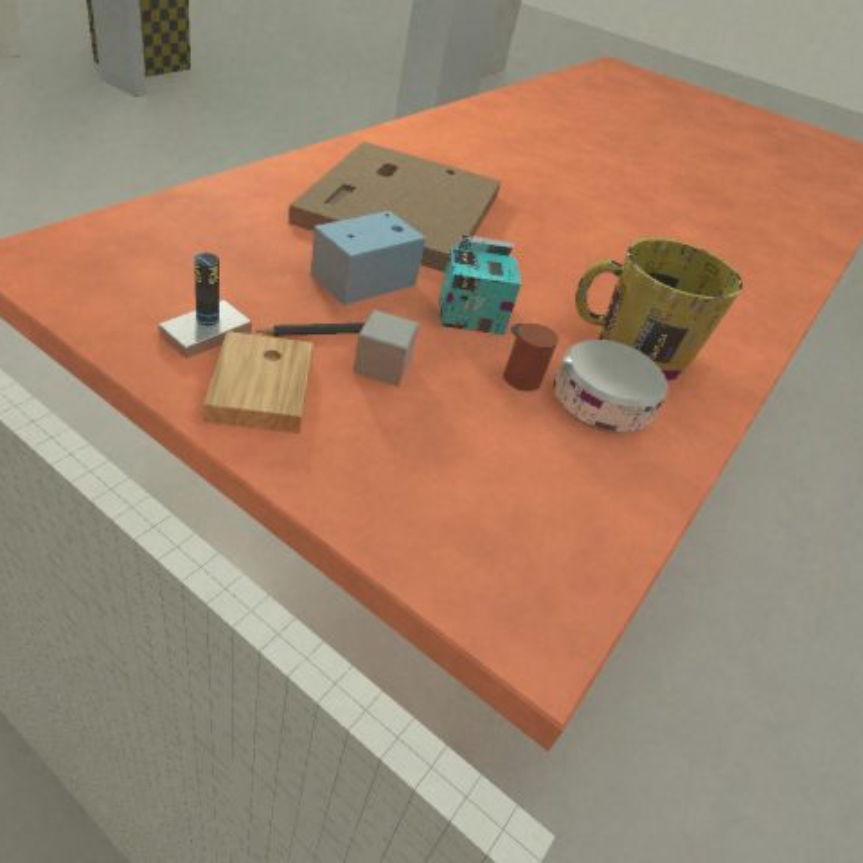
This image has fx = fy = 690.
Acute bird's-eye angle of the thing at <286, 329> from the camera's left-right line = 18°
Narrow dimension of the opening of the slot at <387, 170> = 19 millimeters
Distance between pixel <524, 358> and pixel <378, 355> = 117 millimeters
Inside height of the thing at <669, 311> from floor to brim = 84 millimeters
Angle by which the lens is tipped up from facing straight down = 48°
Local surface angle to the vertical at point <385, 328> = 90°
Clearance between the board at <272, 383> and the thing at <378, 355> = 34 millimeters
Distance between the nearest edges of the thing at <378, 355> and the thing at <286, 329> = 17 millimeters
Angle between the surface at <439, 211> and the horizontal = 0°
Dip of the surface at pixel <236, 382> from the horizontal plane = 0°
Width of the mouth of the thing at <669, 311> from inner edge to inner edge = 91 millimeters
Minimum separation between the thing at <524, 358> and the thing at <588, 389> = 9 millimeters
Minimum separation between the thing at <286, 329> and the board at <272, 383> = 21 millimeters
